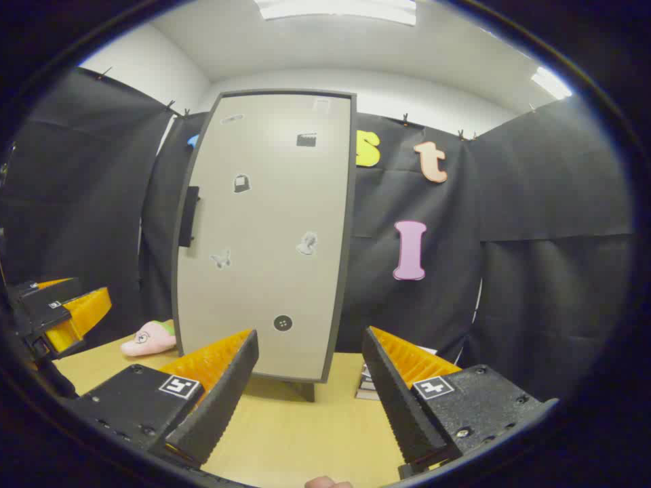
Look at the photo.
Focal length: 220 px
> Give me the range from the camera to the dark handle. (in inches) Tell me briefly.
Roughly 15.2 inches.
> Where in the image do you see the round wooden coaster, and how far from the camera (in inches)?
I can't find the round wooden coaster in this picture.
